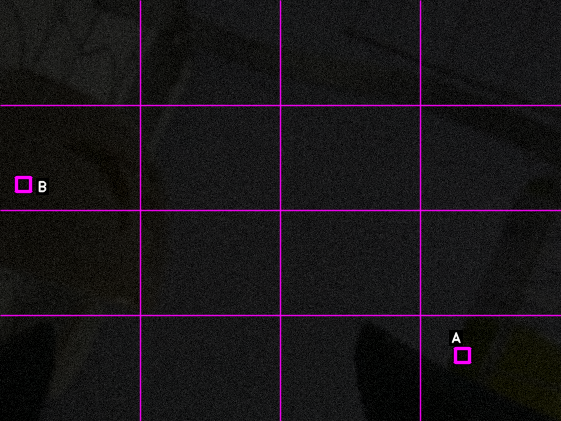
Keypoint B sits 15.7 cm from the camera.
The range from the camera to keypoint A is 39.8 cm.
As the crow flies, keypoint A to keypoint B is 33.6 cm.
